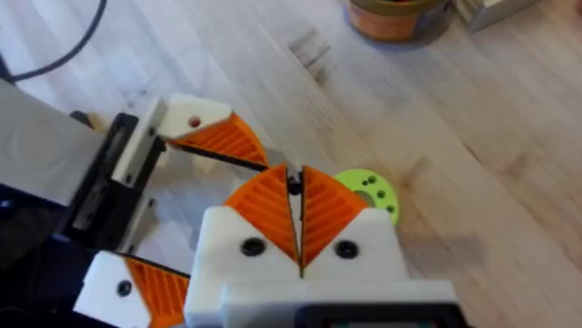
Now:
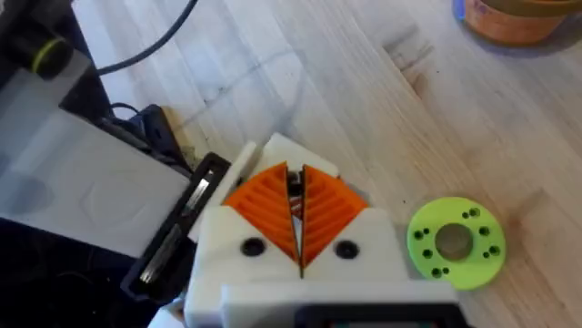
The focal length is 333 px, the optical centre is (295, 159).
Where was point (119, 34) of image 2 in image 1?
[37, 46]
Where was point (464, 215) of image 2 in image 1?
[363, 183]
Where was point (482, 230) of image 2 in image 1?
[379, 194]
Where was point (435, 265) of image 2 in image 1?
hidden
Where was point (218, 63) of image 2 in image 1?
[140, 69]
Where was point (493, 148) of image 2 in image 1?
[384, 126]
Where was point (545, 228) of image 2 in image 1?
[428, 187]
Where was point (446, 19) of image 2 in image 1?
[339, 22]
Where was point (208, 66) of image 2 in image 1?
[130, 72]
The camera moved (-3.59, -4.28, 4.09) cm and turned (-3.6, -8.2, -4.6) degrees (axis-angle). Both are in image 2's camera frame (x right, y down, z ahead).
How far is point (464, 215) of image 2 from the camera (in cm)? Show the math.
Match in image 1: (363, 183)
Lens distortion: small
Corrected for the turn = (363, 183) rotated by (3.6, 8.2, 4.6) degrees = (413, 170)
Disparity in x = 413 - 464 = -51 px
Pixels from centre = 413 - 295 = 118 px
Depth = (focal length · move right - pixels from centre · move ahead) / disparity = (333 · (-3.59) - 118 · 4.09) / (-51) = (-1195.47 - 482.62) / (-51) = -1678.09 / (-51) = 32.9 cm
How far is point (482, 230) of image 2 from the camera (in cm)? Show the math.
Match in image 1: (379, 194)
Lens distortion: small
Corrected for the turn = (379, 194) rotated by (3.6, 8.2, 4.6) degrees = (429, 183)
Disparity in x = 429 - 482 = -53 px
Pixels from centre = 429 - 295 = 134 px
Depth = (focal length · move right - pixels from centre · move ahead) / disparity = (333 · (-3.59) - 134 · 4.09) / (-53) = (-1195.47 - 548.06) / (-53) = -1743.53 / (-53) = 32.9 cm
